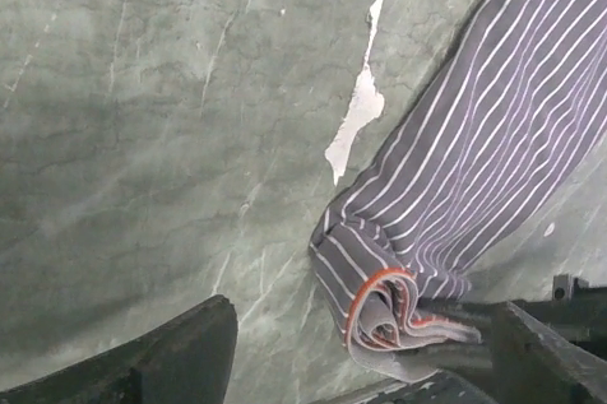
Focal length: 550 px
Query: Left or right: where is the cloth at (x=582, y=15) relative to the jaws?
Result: right
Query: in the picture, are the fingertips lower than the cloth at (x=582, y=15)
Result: yes
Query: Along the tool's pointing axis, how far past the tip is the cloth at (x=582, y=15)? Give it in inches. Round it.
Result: approximately 5 inches
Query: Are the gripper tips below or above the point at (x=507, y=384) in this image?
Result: above
